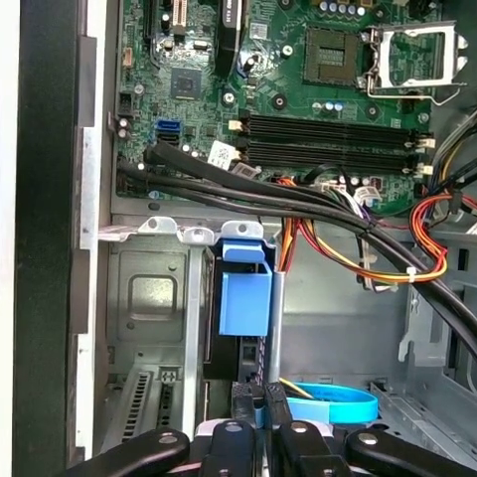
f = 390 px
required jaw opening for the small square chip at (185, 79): 2.2 centimeters
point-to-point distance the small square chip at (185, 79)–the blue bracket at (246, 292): 19.4 centimeters
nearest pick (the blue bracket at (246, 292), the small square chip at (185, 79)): the blue bracket
